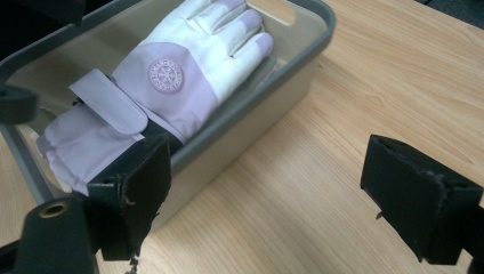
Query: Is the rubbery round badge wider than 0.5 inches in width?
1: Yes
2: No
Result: 1: Yes
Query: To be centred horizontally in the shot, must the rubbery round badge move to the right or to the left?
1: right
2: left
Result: 1: right
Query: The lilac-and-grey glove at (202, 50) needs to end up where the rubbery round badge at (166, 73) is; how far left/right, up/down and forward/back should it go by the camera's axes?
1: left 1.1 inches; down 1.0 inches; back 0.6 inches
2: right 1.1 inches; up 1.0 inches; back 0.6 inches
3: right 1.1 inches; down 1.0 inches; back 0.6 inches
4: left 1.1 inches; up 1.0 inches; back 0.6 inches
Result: 1: left 1.1 inches; down 1.0 inches; back 0.6 inches
